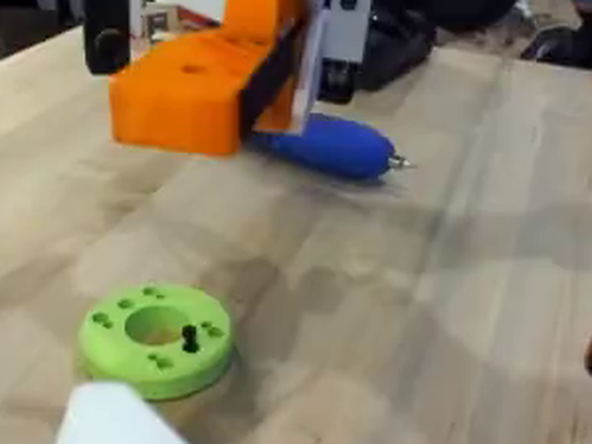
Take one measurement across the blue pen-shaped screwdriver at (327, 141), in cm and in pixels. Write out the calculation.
Actual size ≈ 4.6 cm
Edges: (319, 171), (335, 118)
Size in pixels = sqrt((335 - 319)^2 + (171 - 118)^2) = 55 px
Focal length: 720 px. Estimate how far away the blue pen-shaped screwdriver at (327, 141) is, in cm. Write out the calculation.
Depth = focal length * actual size / size in pixels = 720 * 4.6 / 55 = 60.2 cm
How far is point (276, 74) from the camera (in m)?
0.251
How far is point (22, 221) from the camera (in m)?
0.547
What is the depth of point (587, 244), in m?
0.547
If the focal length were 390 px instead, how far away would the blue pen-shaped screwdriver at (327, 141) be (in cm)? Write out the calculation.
Depth = focal length * actual size / size in pixels = 390 * 4.6 / 55 = 32.6 cm
